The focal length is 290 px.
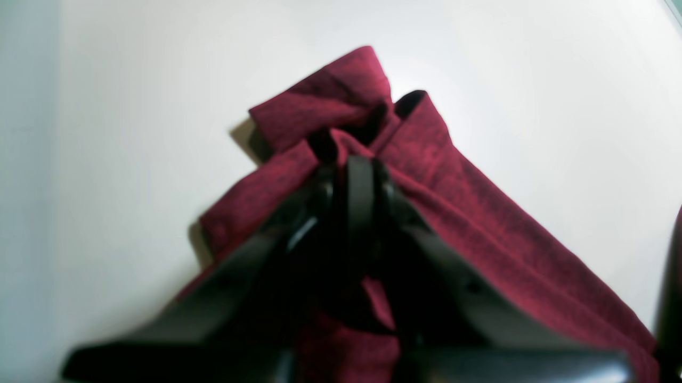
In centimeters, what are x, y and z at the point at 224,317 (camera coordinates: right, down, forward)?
(-2.3, 2.3, 5.5)

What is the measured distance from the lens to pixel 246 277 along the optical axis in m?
0.07

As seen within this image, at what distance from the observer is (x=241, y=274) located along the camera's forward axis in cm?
6.7

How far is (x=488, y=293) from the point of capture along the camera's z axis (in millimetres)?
63

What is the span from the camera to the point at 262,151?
5.04 inches

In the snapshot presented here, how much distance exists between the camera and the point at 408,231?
0.08m

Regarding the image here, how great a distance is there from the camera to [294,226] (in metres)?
0.08

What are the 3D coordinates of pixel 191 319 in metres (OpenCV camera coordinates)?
(-0.029, 0.024, 0.054)

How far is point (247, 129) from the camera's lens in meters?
0.13

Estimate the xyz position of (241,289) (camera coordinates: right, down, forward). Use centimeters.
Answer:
(-2.3, 2.1, 6.3)

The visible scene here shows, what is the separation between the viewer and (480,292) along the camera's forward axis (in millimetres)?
63

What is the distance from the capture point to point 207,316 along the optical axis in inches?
2.18
